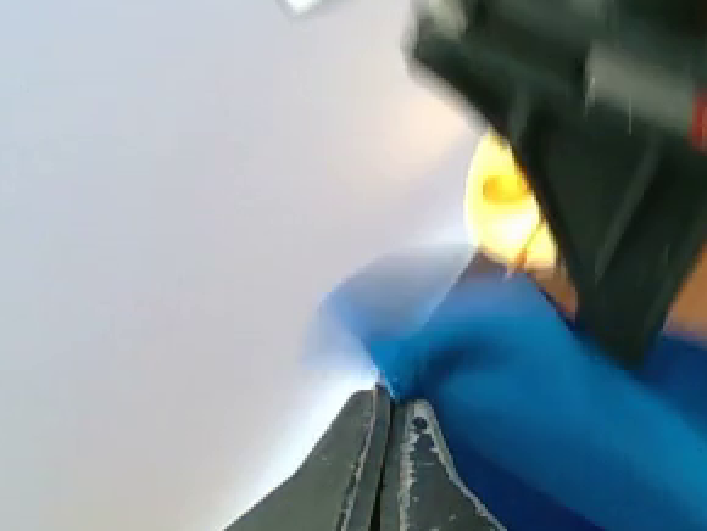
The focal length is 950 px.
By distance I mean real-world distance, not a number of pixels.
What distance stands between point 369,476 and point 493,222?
23.44 inches

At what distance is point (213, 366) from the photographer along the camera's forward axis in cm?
70.2

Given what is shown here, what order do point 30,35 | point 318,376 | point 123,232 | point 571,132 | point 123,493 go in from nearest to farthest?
1. point 571,132
2. point 30,35
3. point 123,232
4. point 123,493
5. point 318,376

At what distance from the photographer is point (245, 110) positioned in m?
0.664

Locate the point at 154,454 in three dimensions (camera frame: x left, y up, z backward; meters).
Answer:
(0.141, -0.135, -0.698)

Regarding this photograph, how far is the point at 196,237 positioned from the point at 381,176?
0.493ft

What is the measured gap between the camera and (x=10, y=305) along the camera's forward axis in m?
0.623

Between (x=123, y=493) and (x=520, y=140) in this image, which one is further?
(x=123, y=493)

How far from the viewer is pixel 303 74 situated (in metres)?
0.677

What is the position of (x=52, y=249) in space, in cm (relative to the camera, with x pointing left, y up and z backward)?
(19.0, 1.0, -62.5)

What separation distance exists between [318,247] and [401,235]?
0.072 meters

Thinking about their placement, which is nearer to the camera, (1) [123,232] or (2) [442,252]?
(1) [123,232]

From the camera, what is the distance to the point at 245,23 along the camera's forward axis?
0.647 metres

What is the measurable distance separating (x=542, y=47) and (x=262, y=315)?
48.5 cm

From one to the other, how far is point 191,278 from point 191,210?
4.9 centimetres

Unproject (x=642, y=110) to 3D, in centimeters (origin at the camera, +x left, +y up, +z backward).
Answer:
(-7.5, 4.0, -24.2)

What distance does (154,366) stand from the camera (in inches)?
26.78

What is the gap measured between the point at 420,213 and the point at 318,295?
0.106m

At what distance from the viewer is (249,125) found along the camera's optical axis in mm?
668

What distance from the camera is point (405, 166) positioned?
2.421ft

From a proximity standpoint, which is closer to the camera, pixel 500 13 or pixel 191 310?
pixel 500 13

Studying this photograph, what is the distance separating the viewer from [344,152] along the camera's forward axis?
2.328 ft

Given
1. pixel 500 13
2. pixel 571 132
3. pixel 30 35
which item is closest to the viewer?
pixel 500 13
